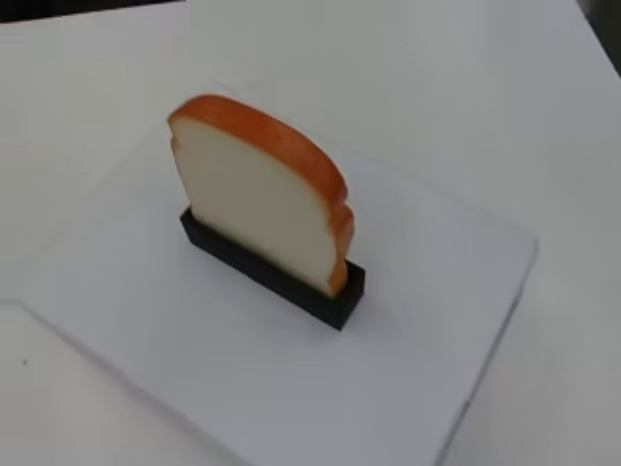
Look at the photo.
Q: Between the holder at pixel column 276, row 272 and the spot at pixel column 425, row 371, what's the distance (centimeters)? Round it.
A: 11
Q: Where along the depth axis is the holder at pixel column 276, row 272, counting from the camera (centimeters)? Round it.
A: 36
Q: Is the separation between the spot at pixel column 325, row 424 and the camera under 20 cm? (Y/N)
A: N
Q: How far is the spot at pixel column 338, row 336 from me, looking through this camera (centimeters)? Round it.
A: 36
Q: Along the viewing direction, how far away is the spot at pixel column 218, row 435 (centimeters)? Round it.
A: 33
